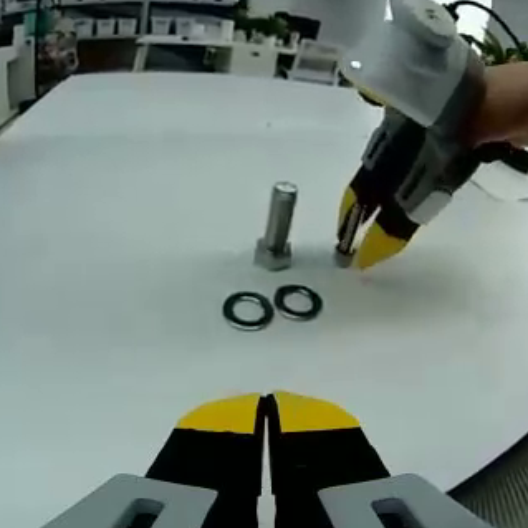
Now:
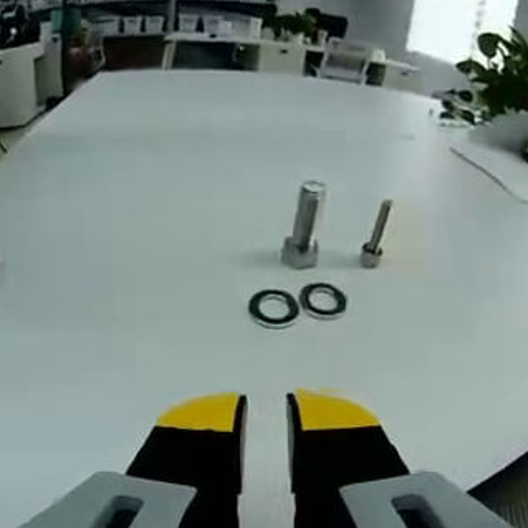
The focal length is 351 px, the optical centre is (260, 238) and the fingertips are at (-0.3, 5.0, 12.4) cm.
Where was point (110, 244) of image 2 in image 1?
[82, 249]
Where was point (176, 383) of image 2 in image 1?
[154, 392]
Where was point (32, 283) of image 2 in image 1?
[6, 290]
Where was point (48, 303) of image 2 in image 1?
[21, 311]
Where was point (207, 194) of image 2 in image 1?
[178, 197]
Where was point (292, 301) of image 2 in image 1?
[266, 303]
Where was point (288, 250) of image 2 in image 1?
[261, 252]
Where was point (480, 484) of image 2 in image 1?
[459, 485]
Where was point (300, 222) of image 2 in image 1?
[273, 223]
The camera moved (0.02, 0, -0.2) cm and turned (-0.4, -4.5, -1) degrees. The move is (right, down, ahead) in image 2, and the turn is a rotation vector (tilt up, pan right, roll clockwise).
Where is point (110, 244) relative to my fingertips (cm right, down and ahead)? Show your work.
Same point in image 1: (82, 249)
Lens distortion: too large to triangulate
Depth by eye: about 28.2 cm
Right of the camera: about -12.9 cm
Down from the camera: about 0.5 cm
From the fingertips = (right, down, depth) - fingertips = (-12.9, 0.5, 28.2) - (-0.3, 5.0, 12.4) = (-12.6, -4.5, 15.8) cm
Between the fingers? no
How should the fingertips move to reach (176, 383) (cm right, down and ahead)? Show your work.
Same point in image 1: (154, 392)
Lens distortion: too large to triangulate
Depth by eye: about 18.7 cm
Right of the camera: about -4.9 cm
Down from the camera: about 8.4 cm
From the fingertips = (right, down, depth) - fingertips = (-4.9, 8.4, 18.7) - (-0.3, 5.0, 12.4) = (-4.6, 3.4, 6.3) cm
Between the fingers? no
